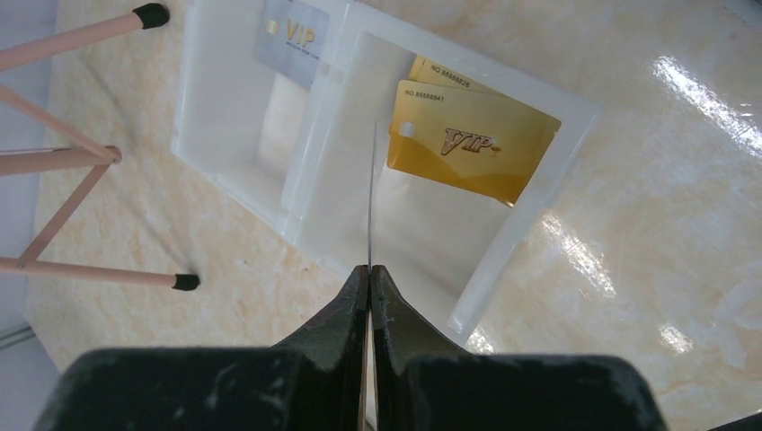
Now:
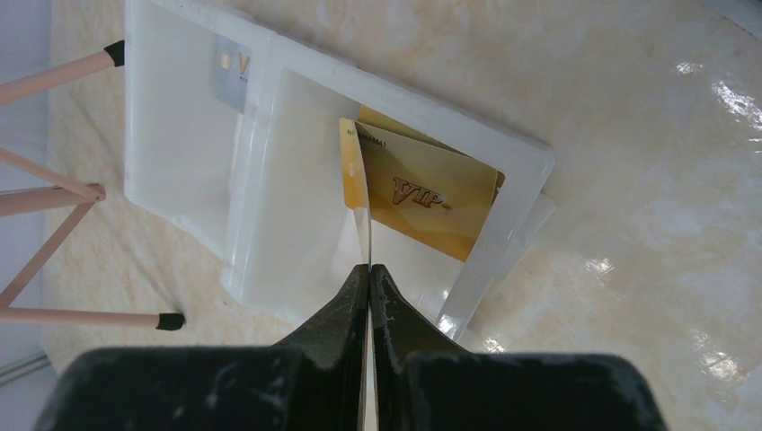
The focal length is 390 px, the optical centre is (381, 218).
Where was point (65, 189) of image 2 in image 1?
[81, 150]
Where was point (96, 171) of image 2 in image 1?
[106, 135]
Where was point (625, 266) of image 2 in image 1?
[632, 212]
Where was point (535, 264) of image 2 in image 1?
[554, 213]
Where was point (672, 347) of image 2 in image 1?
[666, 278]
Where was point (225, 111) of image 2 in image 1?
[266, 74]
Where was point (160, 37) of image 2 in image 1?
out of view
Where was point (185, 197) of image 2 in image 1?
[223, 155]
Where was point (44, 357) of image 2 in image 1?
[28, 329]
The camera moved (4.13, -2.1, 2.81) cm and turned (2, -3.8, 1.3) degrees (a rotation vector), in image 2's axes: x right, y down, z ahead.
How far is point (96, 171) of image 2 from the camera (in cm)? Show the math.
Same point in image 1: (106, 135)
Lens distortion: small
Without the rotation = (106, 135) rotated by (-2, 3.8, -1.3) degrees = (143, 158)
Disparity in x = 143 - 96 = 47 px
Pixels from centre = 143 - 381 = -238 px
Depth = (focal length * move right - pixels from centre * move ahead) / disparity = (390 * 4.13 - (-238) * 2.81) / 47 = (1610.7 - (-668.78)) / 47 = 2279.48 / 47 = 48.5 cm
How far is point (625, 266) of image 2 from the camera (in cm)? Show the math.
Same point in image 1: (632, 212)
Lens distortion: small
Without the rotation = (632, 212) rotated by (-2, 3.8, -1.3) degrees = (670, 219)
Disparity in y = 219 - 266 = -47 px
Pixels from centre = 219 - 218 = 1 px
Depth = (focal length * move down - pixels from centre * move ahead) / disparity = (390 * (-2.1) - 1 * 2.81) / (-47) = (-819 - 2.81) / (-47) = -821.81 / (-47) = 17.5 cm
